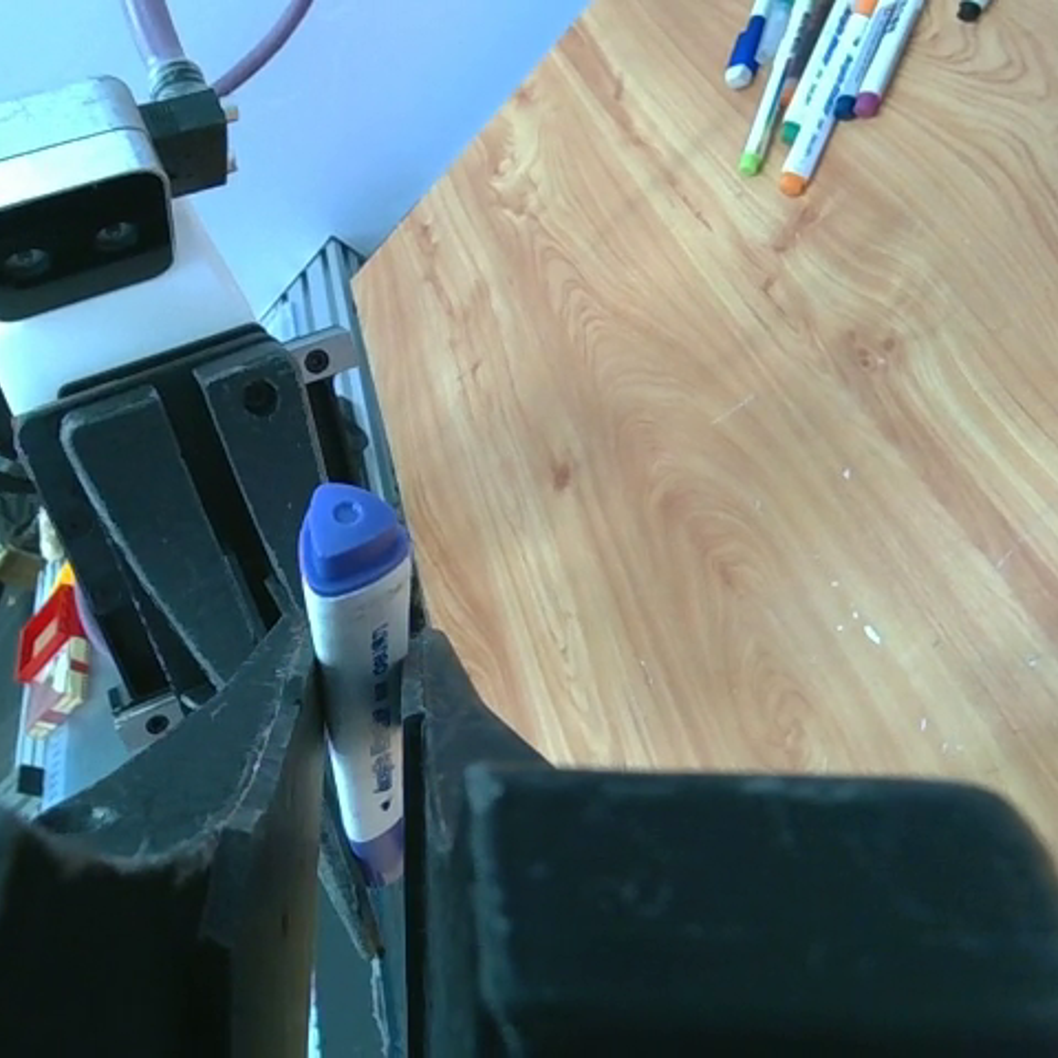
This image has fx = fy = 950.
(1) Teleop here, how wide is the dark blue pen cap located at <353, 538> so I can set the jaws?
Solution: 12 mm
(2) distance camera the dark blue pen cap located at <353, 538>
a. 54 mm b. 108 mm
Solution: b
